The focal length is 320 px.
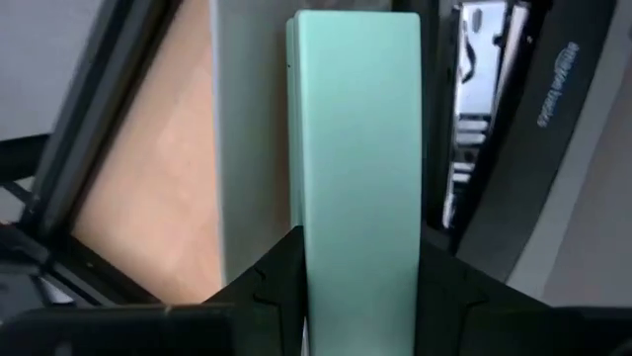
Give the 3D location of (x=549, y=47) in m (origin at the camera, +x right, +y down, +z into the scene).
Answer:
(0.070, -0.040, 0.095)

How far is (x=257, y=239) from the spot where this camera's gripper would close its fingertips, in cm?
3.3

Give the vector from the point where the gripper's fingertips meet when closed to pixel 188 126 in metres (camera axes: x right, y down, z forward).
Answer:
(-0.077, -0.047, 0.055)

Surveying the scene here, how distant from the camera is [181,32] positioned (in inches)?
5.85

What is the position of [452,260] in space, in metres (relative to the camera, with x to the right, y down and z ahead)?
(0.033, 0.019, 0.078)

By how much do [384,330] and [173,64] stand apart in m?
0.15

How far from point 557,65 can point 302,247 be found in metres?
0.09

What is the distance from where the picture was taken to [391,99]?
7.2cm

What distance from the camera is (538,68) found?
9.7 centimetres

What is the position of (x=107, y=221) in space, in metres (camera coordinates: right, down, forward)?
(-0.131, 0.025, 0.196)

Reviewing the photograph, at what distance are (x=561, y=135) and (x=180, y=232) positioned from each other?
0.616 ft

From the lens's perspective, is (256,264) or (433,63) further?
(433,63)

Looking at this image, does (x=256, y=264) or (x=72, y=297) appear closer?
(x=256, y=264)

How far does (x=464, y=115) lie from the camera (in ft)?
0.35

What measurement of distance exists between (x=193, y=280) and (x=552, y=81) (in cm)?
20.4

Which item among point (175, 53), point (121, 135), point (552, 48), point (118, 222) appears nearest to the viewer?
point (552, 48)

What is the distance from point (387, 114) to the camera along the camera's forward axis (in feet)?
0.24

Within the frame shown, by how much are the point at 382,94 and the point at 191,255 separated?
16.5 centimetres

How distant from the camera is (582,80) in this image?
0.313ft

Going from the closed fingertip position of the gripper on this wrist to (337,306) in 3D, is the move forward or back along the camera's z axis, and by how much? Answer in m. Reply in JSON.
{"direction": "back", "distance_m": 0.032}

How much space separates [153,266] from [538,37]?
224 mm

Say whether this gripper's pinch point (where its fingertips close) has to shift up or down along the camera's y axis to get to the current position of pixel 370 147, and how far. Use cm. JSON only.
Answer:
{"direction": "up", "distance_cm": 2.7}

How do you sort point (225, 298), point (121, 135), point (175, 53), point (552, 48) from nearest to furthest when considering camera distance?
1. point (225, 298)
2. point (552, 48)
3. point (175, 53)
4. point (121, 135)

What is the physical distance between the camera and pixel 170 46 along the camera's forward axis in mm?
152

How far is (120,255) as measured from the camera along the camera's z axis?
204 mm

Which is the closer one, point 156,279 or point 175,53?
point 175,53

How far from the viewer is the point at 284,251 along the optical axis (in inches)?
3.26
